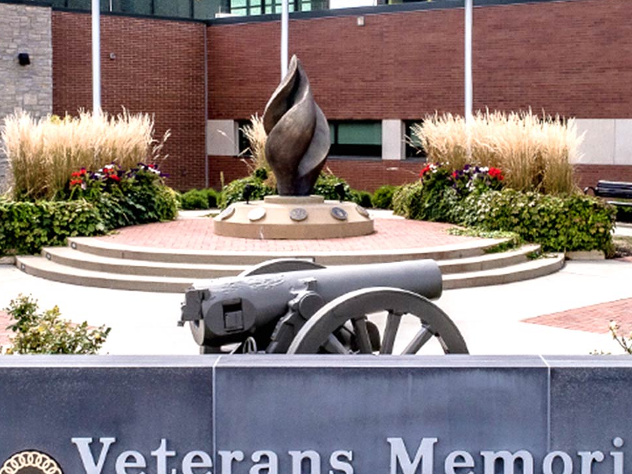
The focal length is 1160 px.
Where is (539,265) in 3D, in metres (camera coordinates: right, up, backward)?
(2.82, -0.36, -14.76)

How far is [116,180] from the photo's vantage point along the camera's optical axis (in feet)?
56.0

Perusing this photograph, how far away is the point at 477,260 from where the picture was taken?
1418 centimetres

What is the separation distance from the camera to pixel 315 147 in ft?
52.7

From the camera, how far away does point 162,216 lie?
58.4 feet

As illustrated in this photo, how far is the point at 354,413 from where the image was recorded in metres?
4.57

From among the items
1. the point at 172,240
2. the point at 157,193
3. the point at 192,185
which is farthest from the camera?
the point at 192,185

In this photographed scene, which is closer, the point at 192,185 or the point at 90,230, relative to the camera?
the point at 90,230

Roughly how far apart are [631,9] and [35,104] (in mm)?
12700

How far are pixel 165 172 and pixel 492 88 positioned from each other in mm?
8446

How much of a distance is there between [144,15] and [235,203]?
1129cm

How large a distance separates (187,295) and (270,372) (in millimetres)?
1473

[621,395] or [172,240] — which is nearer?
[621,395]

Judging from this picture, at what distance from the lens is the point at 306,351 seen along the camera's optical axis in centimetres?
542

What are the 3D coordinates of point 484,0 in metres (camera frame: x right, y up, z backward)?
(3.47, 4.90, -23.93)

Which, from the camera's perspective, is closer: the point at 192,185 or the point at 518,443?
the point at 518,443

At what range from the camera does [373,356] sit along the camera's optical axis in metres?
4.81

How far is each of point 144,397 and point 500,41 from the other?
20305 mm

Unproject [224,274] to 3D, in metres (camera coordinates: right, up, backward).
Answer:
(-1.06, -0.43, -13.26)

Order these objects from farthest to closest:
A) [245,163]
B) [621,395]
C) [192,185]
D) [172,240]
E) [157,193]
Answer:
1. [192,185]
2. [245,163]
3. [157,193]
4. [172,240]
5. [621,395]

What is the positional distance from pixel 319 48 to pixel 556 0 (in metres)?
5.93

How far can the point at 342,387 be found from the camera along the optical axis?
4551 mm

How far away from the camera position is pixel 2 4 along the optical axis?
2453 cm
